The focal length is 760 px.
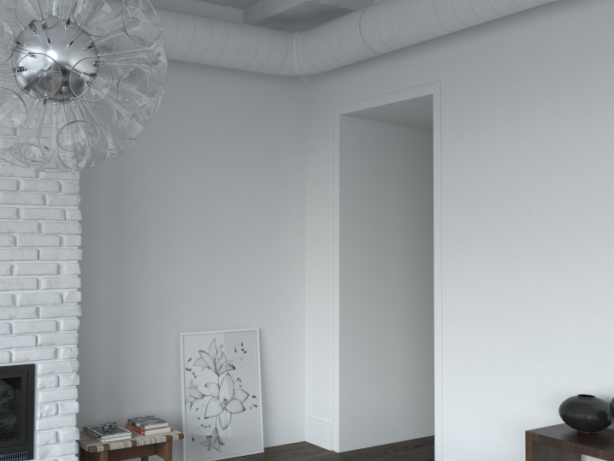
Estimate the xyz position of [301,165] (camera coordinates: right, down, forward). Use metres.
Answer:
(-0.04, -0.50, 5.84)

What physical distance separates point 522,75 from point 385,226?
1.87m

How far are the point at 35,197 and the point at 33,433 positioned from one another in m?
1.27

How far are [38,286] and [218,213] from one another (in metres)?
1.63

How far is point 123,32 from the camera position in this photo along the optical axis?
172cm

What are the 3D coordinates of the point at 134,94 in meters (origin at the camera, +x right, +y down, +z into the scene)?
(-0.40, -0.32, 1.75)

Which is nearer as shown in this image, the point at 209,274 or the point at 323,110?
the point at 209,274

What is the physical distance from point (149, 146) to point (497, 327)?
8.28 ft

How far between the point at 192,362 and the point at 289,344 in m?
0.84

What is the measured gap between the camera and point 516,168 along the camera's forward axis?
168 inches

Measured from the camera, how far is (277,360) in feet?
18.7

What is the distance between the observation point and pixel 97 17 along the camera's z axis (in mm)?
1662

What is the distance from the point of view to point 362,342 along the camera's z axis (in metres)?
5.65

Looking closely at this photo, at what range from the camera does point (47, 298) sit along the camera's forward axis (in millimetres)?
4092

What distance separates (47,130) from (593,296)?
9.83 ft

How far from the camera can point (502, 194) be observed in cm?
434

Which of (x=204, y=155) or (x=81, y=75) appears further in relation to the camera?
(x=204, y=155)

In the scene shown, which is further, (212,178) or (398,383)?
(398,383)

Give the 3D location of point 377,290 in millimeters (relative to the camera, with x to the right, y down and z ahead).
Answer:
(527, 448, 5743)

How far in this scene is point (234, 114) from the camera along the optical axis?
549 cm

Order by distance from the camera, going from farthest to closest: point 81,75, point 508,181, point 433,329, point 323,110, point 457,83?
1. point 433,329
2. point 323,110
3. point 457,83
4. point 508,181
5. point 81,75

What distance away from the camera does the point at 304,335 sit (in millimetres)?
5836

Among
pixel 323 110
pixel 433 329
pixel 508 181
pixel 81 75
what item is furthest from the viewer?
pixel 433 329
